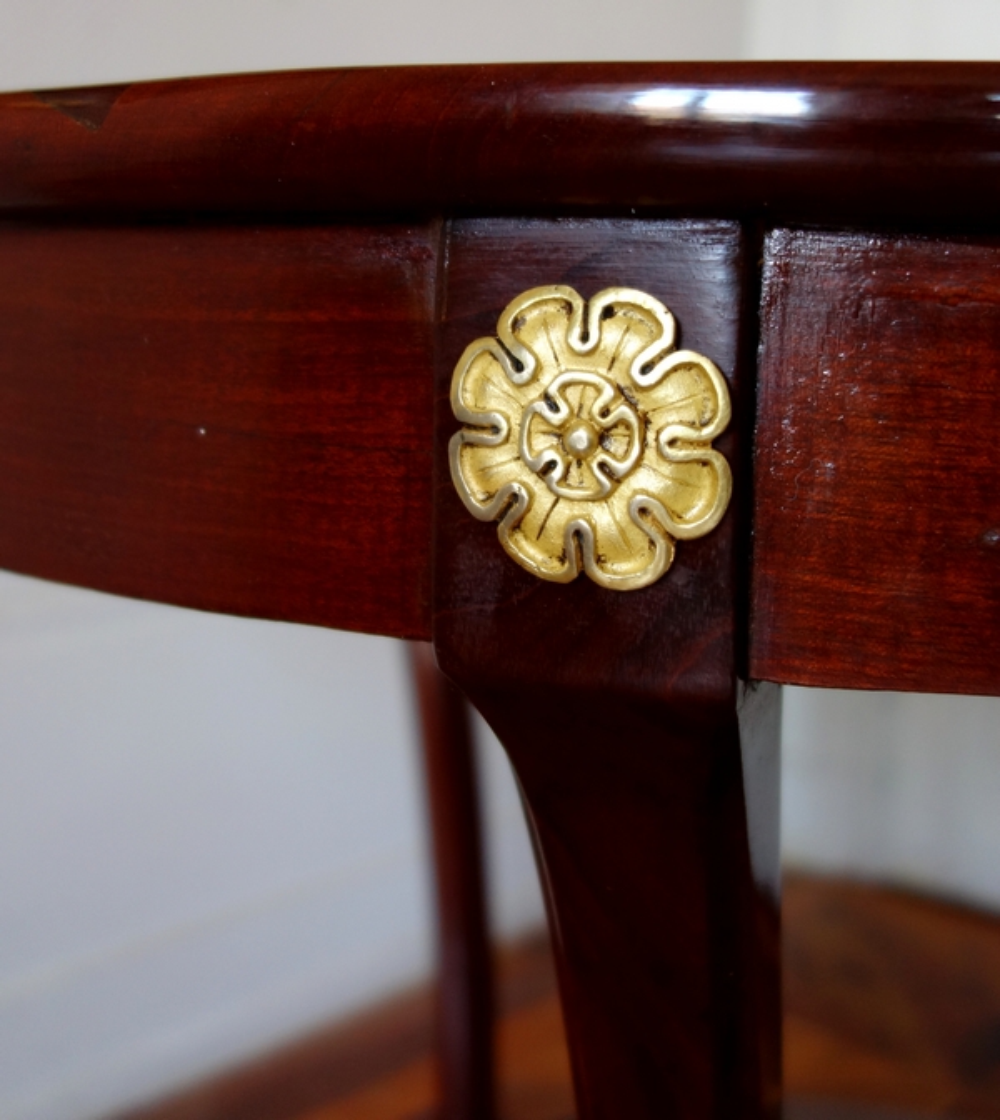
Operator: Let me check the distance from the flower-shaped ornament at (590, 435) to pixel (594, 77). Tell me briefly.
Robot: They're about 5.0 cm apart.
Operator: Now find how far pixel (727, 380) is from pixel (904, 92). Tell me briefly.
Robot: Roughly 4.5 cm.
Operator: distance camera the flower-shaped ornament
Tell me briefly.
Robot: Roughly 27.3 cm.
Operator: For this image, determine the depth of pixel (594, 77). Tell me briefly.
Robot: Pixel (594, 77) sits about 26.0 cm away.
